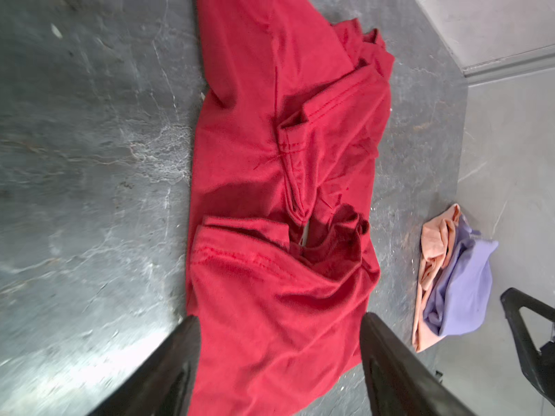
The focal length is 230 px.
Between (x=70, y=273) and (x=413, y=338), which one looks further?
(x=413, y=338)

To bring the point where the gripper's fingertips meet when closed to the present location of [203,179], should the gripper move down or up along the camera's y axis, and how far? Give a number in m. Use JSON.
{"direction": "up", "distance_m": 0.065}

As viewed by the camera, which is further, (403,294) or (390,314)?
(403,294)

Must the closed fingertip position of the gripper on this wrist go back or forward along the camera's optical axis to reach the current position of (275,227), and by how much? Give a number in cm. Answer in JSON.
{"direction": "forward", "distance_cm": 7.4}

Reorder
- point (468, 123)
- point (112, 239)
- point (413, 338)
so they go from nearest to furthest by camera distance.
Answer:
point (112, 239) → point (413, 338) → point (468, 123)

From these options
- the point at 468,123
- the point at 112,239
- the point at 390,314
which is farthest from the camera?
the point at 468,123

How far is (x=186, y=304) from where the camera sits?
0.165 metres

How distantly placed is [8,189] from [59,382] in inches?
3.78

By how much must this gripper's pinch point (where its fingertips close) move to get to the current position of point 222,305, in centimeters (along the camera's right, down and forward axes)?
(-3.8, 1.5, 6.6)

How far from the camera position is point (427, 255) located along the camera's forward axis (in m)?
0.427

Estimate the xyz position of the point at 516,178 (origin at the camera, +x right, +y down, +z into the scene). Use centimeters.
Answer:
(54.9, -6.4, 52.1)

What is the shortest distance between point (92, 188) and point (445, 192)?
60.2 centimetres

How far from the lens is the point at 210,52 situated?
150 millimetres

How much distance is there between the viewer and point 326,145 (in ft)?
0.730

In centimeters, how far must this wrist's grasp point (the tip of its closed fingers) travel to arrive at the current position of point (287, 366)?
13.6

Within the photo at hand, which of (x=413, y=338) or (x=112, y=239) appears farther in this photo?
(x=413, y=338)

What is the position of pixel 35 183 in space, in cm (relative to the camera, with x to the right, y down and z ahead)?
(-11.5, -1.1, 11.2)

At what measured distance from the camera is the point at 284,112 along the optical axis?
0.192 metres

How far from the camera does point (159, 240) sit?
0.495 feet

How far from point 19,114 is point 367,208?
299 mm

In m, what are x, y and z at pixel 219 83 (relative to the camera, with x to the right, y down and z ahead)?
(-0.039, -0.078, 0.154)

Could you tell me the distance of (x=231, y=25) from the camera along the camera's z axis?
0.153m

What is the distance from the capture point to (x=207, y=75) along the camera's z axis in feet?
0.504

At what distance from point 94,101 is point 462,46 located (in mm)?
659

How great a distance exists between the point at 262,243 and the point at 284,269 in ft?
0.112

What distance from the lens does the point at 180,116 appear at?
0.149 meters

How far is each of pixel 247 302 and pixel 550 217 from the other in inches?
26.67
